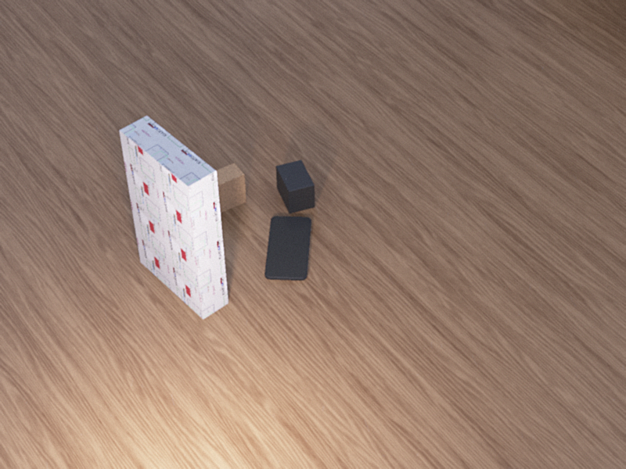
What is the distance between the camera and the box near (295, 186)? In m, please. -> 2.27
From this vantage point, how far off is the phone near (288, 248)? In m, please. -> 2.23
For this image, determine the depth of pixel (281, 174). In m, please. -> 2.29
Between pixel (49, 9) and pixel (224, 184), which is further from where the shot was taken? -> pixel (49, 9)
